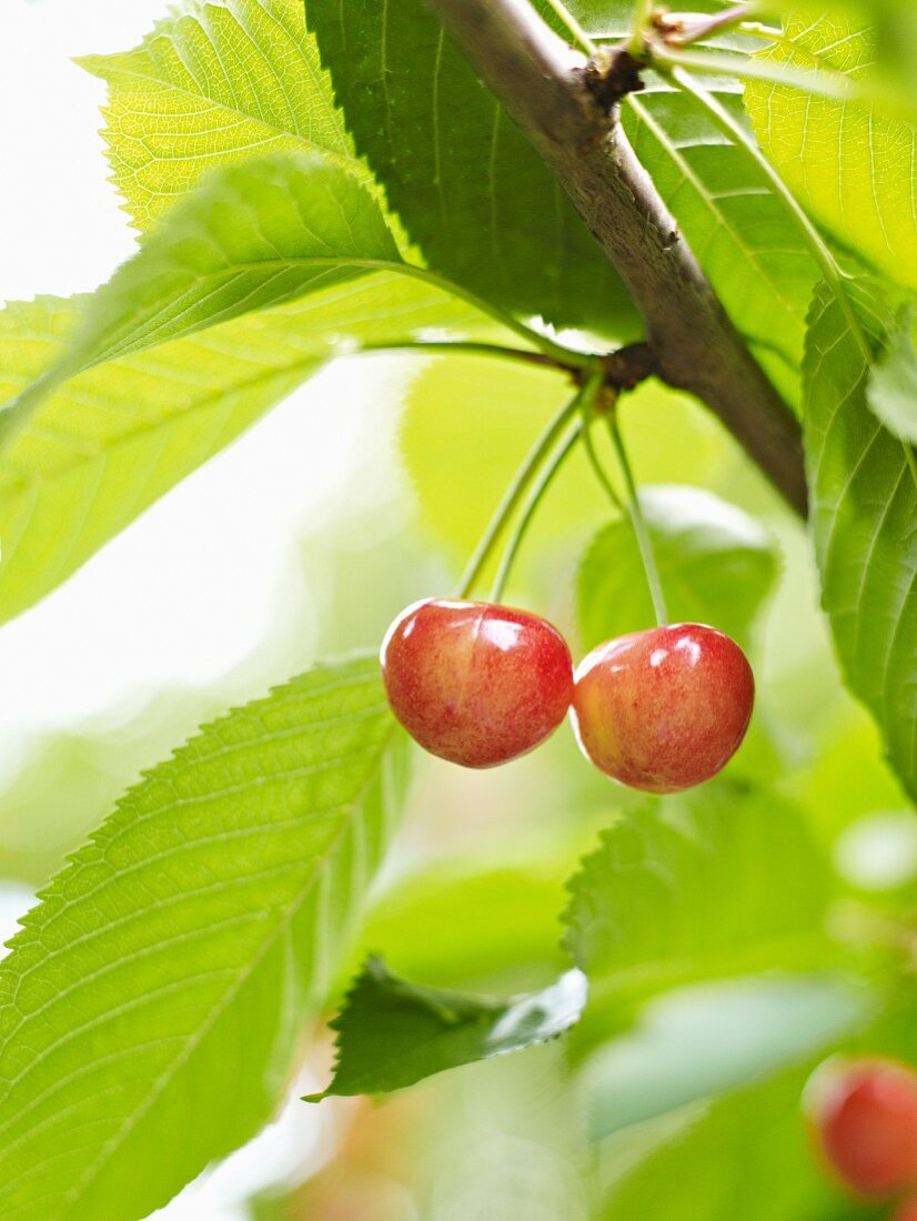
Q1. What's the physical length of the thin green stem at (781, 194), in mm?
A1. about 42 mm

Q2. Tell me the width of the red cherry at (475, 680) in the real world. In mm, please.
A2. about 23 mm

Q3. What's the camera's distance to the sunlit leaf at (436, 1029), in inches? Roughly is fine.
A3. about 10 in

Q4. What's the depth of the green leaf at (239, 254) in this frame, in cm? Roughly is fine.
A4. about 21 cm

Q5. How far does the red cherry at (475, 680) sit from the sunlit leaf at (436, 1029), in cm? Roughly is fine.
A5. about 5 cm

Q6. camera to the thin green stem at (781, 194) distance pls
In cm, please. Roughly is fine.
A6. about 23 cm

